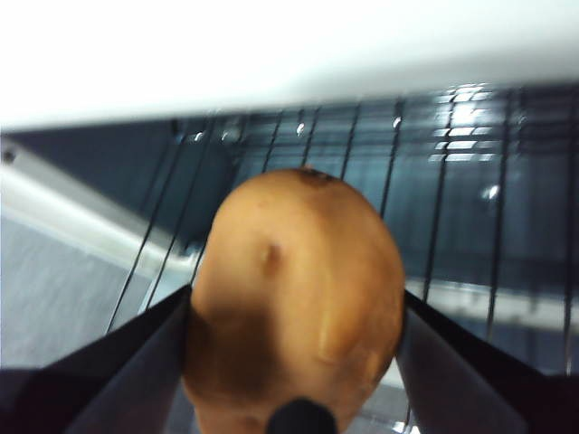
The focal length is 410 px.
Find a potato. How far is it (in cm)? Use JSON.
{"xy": [299, 294], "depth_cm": 9.0}
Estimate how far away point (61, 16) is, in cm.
9.4
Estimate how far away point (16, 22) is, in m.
0.102
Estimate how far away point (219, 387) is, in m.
0.097
